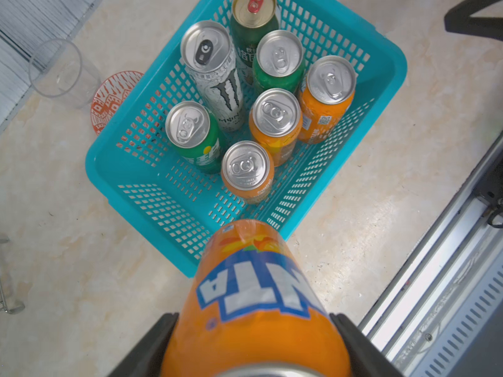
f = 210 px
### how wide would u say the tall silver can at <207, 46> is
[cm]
4.9 cm

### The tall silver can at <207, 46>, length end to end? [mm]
141 mm

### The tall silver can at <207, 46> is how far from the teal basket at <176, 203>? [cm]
21.1 cm

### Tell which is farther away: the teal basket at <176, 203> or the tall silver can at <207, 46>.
the teal basket

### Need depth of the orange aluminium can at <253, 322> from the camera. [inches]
2.4 in

